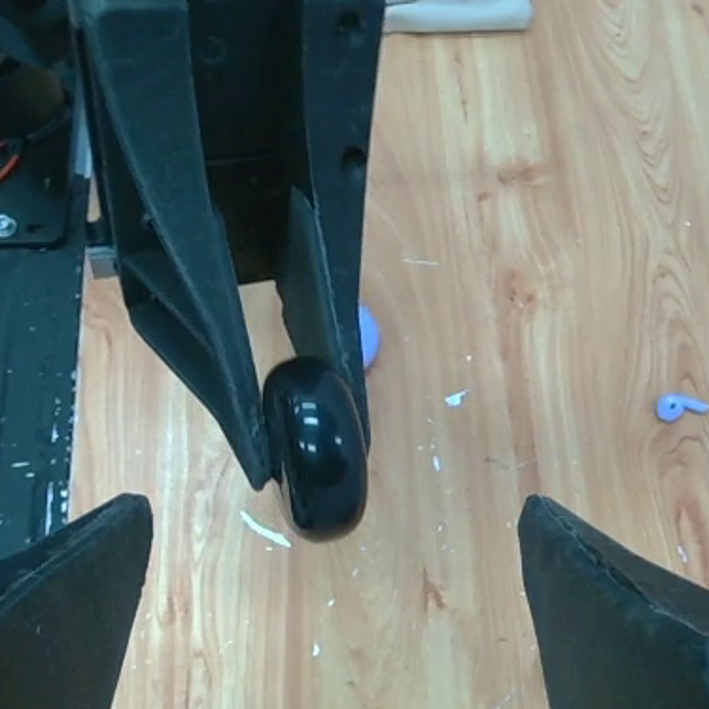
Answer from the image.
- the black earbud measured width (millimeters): 24
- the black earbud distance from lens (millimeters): 175
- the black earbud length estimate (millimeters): 46
